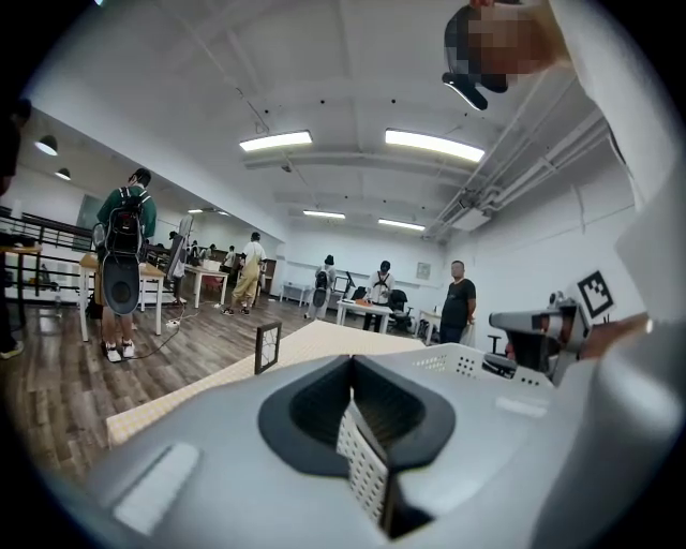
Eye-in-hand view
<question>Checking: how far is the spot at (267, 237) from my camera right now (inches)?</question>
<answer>211.4 in</answer>
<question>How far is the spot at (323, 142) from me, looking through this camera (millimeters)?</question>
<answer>2471 mm</answer>
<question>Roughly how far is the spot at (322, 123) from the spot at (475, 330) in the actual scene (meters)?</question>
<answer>4.741 m</answer>
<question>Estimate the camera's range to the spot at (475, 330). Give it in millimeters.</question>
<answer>2658 mm</answer>
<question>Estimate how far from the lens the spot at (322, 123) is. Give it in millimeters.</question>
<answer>2073 mm</answer>
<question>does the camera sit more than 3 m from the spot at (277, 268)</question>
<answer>yes</answer>
